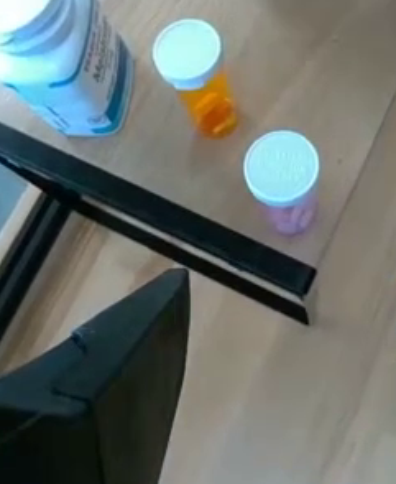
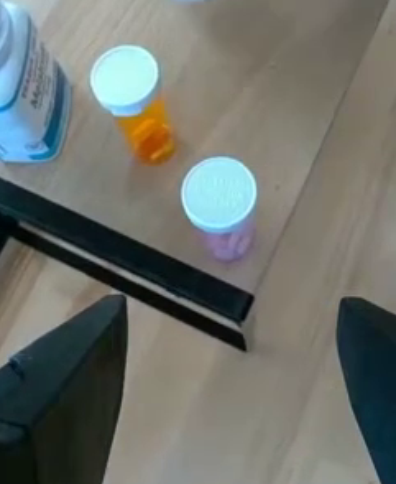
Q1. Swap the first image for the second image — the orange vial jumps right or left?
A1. left

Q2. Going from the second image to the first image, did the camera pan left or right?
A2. left

